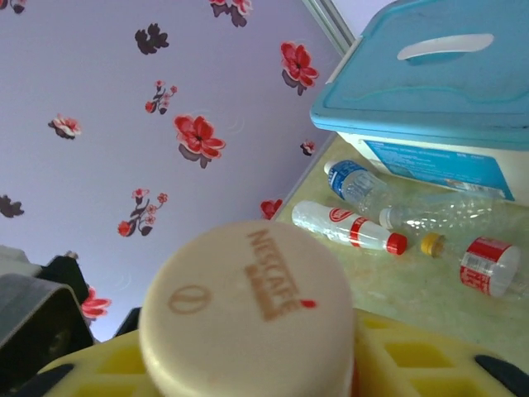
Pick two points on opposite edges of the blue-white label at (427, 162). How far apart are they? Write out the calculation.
Actual size ~ 17.9 cm
Opposite edges: (372, 151), (505, 179)
Apparent size = sqrt((505 - 372)**2 + (179 - 151)**2) = 136 px
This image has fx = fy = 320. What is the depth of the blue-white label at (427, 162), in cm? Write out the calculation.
Distance = focal length * actual size / apparent size = 320 * 17.9 / 136 = 42.1 cm
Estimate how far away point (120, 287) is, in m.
0.660
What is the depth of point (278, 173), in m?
0.770
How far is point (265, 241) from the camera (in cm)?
7.5
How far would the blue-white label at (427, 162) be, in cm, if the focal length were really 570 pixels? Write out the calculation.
Distance = focal length * actual size / apparent size = 570 * 17.9 / 136 = 75.0 cm
